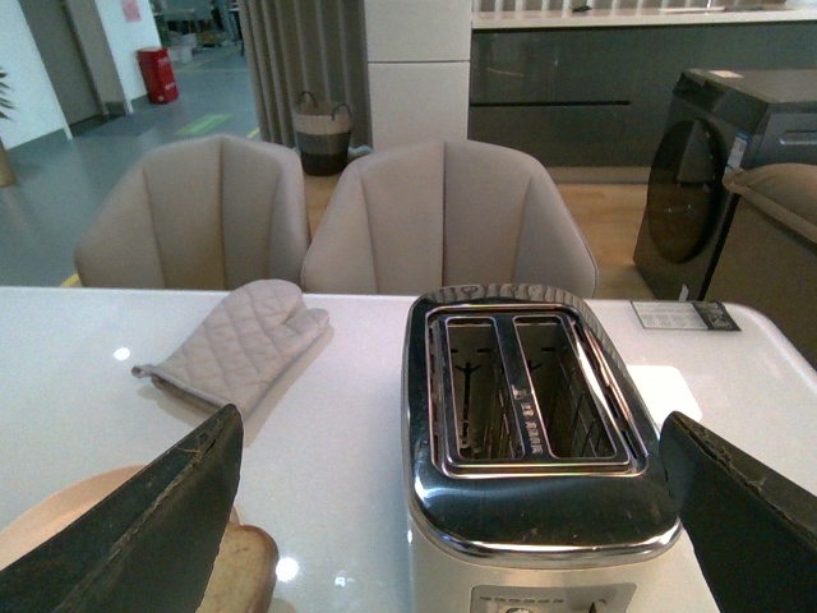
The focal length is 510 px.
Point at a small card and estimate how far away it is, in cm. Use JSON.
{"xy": [656, 316], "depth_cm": 74.1}
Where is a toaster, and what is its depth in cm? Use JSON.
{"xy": [540, 503], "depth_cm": 25.9}
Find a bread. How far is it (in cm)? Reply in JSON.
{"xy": [243, 580], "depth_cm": 35.7}
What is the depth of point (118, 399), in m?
0.606
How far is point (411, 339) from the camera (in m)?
0.386
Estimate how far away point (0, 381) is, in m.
0.636
